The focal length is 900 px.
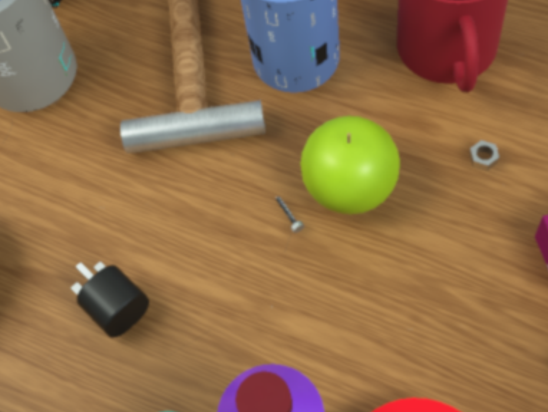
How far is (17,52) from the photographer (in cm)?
67.6

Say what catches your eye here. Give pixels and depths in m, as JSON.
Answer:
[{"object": "charger", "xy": [111, 299], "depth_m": 0.623}]

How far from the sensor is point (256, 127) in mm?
697

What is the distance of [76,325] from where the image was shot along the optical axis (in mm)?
658

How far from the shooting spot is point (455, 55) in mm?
687

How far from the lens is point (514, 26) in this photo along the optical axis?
740 mm

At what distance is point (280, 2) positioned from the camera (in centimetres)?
62.4

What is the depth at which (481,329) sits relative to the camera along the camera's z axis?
62.8 cm

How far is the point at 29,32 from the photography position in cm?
66.9
